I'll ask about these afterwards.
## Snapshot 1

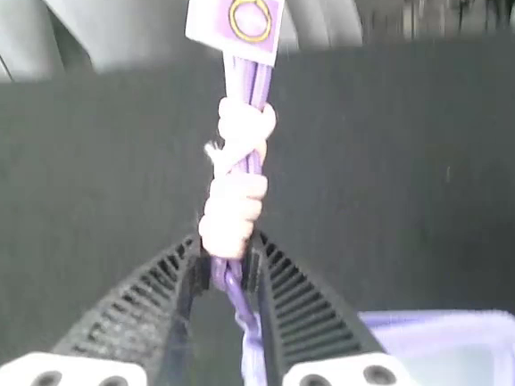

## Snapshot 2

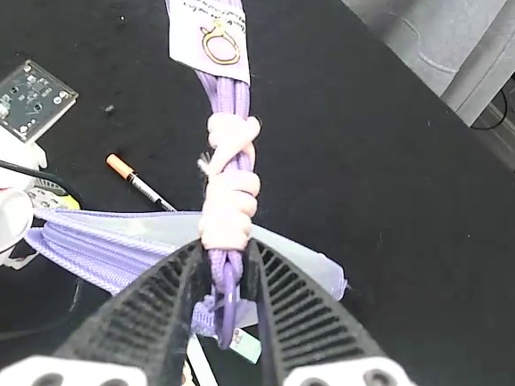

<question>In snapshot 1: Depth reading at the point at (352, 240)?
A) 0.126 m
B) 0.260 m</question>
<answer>B)</answer>
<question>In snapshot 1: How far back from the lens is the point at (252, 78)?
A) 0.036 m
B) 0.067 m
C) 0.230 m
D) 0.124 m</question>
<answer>D)</answer>
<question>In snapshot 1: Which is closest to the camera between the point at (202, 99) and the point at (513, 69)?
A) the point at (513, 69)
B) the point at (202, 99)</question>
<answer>A)</answer>
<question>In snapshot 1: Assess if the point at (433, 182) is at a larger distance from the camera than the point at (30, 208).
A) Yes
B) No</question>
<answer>B)</answer>
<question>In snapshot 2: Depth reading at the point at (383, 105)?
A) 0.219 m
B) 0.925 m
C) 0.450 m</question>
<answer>C)</answer>
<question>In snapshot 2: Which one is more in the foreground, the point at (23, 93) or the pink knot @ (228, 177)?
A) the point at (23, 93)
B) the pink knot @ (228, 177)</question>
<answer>B)</answer>
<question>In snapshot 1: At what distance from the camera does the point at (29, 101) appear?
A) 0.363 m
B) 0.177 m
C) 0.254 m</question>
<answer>A)</answer>
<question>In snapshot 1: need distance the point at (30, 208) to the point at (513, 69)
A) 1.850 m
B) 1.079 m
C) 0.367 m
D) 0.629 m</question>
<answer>C)</answer>
